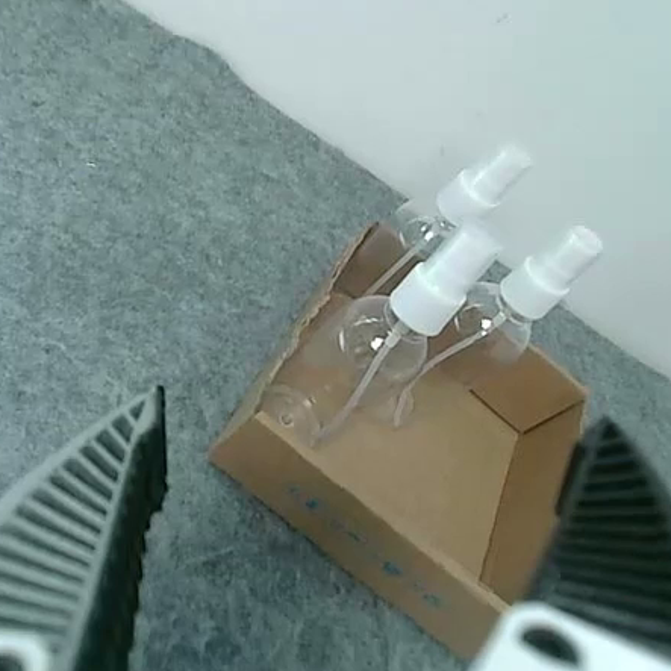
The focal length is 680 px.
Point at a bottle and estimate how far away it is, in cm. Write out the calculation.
Pixel: (358, 362)
Edge pixels: (351, 303), (424, 360)
Span in the image = sqrt((424 - 351)^2 + (360 - 303)^2) = 93 px
Physical span: about 4.1 cm
Depth = focal length * physical span / span in the image = 680 * 4.1 / 93 = 30.0 cm
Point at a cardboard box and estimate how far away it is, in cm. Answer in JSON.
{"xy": [435, 508], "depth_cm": 37.7}
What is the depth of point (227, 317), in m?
0.38
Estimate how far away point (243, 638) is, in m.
0.30
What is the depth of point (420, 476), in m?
0.38
